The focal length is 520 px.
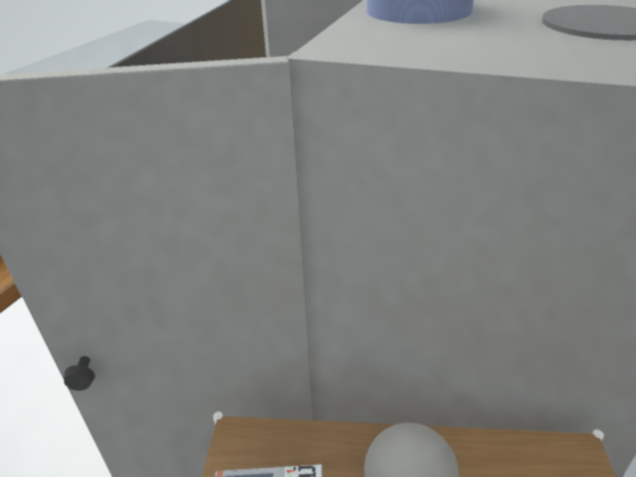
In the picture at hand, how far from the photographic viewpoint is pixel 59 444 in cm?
73.4

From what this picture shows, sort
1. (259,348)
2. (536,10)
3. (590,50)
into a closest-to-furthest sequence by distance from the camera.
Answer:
(590,50) → (536,10) → (259,348)

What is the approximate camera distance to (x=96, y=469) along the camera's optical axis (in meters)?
0.702

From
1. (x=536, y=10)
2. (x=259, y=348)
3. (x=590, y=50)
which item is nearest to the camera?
(x=590, y=50)

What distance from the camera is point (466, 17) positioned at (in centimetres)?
43.8

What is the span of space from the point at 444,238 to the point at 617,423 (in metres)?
0.230

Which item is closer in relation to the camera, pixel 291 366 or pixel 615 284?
pixel 615 284

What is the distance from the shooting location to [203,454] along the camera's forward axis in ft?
2.016

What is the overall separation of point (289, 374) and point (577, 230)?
0.320 metres

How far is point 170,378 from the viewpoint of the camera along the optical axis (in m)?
0.530

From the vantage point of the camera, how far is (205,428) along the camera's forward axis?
0.586m

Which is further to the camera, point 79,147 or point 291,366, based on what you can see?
point 291,366

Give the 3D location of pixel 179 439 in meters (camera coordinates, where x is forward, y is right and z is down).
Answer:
(0.593, -0.159, 0.231)

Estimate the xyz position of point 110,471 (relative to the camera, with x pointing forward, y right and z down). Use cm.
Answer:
(61.5, -24.7, 27.8)

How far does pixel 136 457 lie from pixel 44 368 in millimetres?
345

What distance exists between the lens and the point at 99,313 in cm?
47.0

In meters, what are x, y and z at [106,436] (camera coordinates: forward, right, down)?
(0.576, -0.236, 0.222)

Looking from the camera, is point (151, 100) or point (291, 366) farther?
point (291, 366)

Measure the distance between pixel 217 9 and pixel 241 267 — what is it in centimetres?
67.5

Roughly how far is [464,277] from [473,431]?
131 millimetres

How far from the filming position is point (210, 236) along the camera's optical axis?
433 millimetres

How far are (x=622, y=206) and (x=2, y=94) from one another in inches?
16.53

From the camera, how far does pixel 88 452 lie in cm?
72.3
